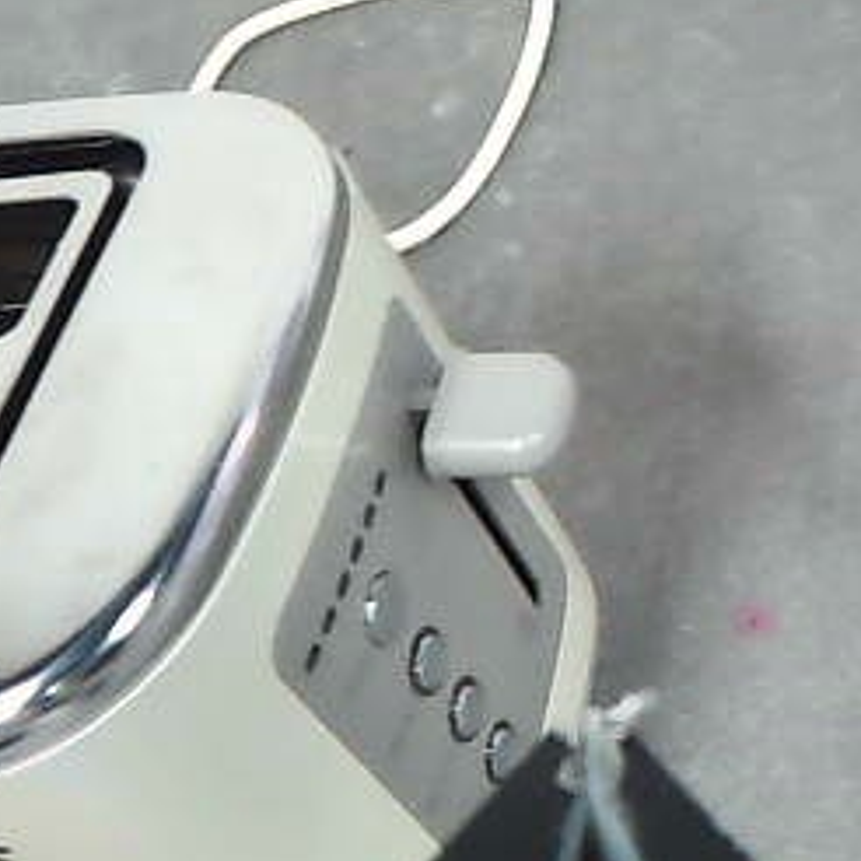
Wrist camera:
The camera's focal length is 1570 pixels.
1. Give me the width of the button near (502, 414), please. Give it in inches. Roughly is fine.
1
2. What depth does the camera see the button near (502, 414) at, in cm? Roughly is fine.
31
